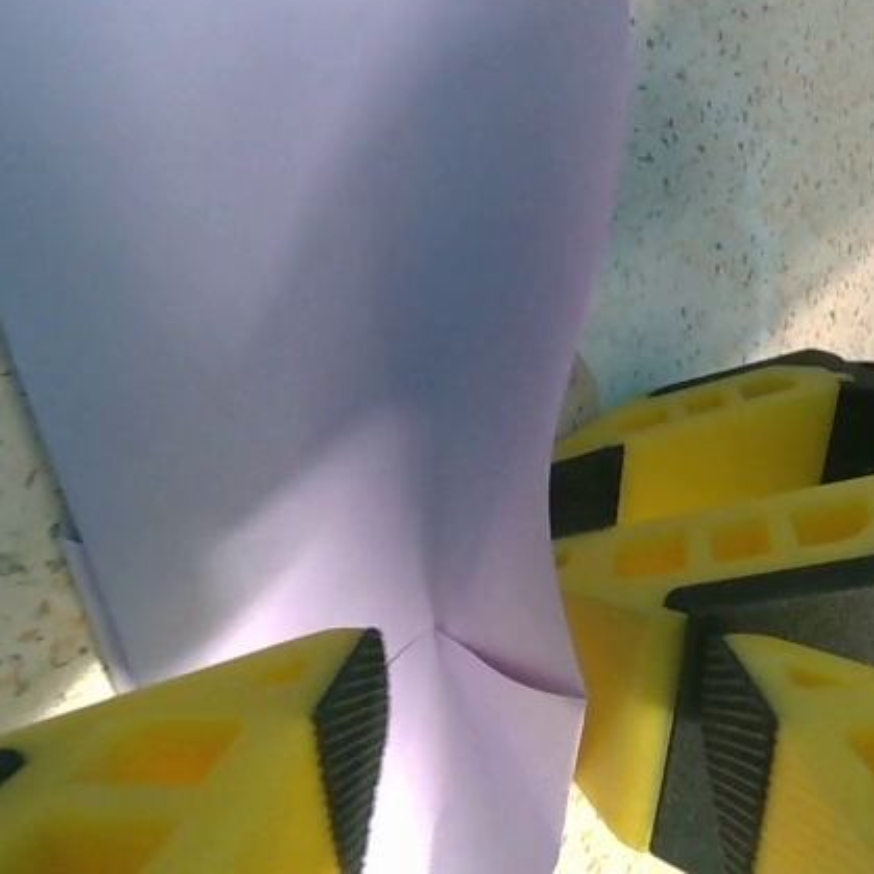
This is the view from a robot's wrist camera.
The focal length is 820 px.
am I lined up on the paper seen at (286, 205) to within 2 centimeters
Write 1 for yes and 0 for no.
0
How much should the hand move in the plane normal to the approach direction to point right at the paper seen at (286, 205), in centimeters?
It's 3.5 centimeters left and 4.4 centimeters up in the gripper's frame.
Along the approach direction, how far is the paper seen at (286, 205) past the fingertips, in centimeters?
3.7 centimeters along the approach axis.
